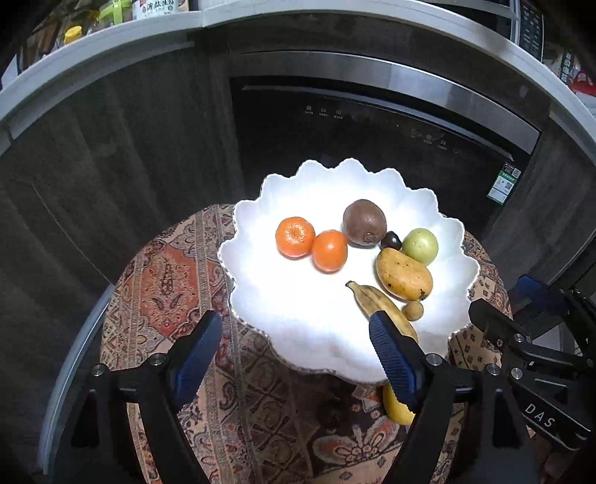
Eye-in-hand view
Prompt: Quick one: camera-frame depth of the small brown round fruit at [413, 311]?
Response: 22cm.

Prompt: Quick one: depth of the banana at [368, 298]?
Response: 23cm.

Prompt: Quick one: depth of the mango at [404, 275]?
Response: 23cm.

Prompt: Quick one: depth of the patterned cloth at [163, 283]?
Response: 27cm.

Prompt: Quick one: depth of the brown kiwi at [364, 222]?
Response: 26cm.

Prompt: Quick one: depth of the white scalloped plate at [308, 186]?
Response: 31cm.

